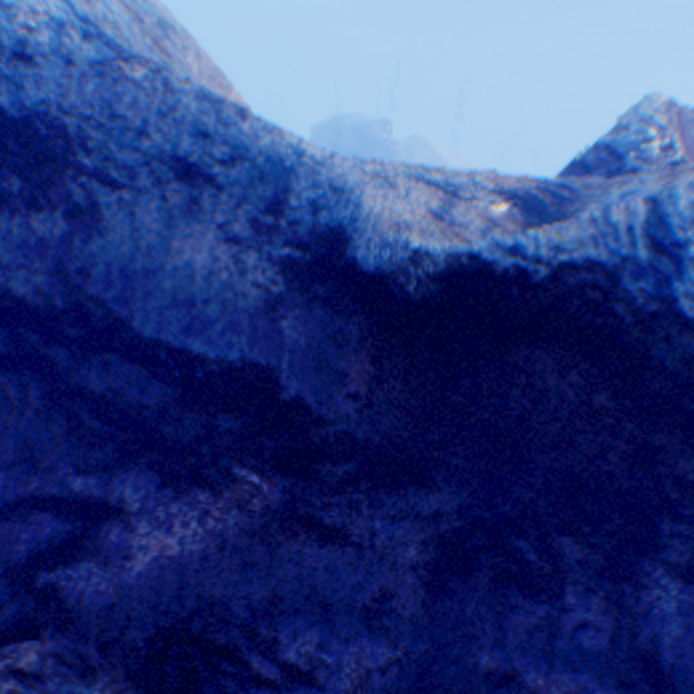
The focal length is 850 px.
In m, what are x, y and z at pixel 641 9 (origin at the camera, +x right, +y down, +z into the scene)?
(16.20, -17.50, 50.85)

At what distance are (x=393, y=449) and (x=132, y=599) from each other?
4.14ft

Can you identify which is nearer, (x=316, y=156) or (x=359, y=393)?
(x=359, y=393)

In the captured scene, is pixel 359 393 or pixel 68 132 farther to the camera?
pixel 68 132

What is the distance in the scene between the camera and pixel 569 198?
15.5 feet

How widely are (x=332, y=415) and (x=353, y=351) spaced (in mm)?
273

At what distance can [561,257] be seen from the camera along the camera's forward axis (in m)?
3.34

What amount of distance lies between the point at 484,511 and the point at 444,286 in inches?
43.9

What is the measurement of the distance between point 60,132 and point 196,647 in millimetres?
2331

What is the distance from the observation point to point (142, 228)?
4035mm

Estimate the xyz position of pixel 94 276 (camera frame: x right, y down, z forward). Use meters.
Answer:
(-1.10, -0.26, 4.01)

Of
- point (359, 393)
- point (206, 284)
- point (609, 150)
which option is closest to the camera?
point (359, 393)

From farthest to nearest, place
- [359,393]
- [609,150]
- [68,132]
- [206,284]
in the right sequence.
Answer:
[609,150] → [68,132] → [206,284] → [359,393]

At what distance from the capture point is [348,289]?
11.9ft

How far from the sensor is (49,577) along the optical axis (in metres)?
3.50

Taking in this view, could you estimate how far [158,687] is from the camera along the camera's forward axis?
3226mm

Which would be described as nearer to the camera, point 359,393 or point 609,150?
point 359,393

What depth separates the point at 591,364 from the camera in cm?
341

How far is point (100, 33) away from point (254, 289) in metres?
1.72

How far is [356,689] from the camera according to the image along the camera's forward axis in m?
3.49

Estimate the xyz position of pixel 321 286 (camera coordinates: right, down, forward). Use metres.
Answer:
(-0.10, -0.21, 3.74)

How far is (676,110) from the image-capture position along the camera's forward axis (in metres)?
6.57

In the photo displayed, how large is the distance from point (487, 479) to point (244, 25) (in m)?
75.0
